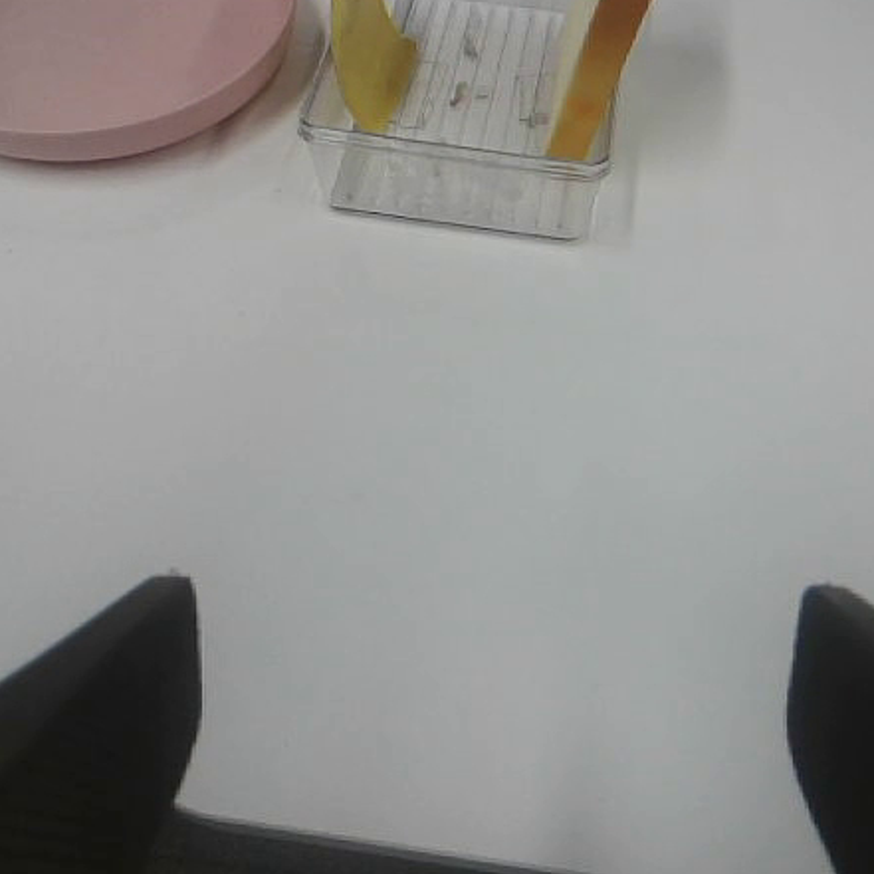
- to point at the cheese at [611, 4] how must the gripper move in left right and up down
Measure in centimetres.
- right 5cm, up 8cm
- how far do the fingers have to go forward to get to the cheese at [611, 4]
Measure in centimetres.
- 33cm
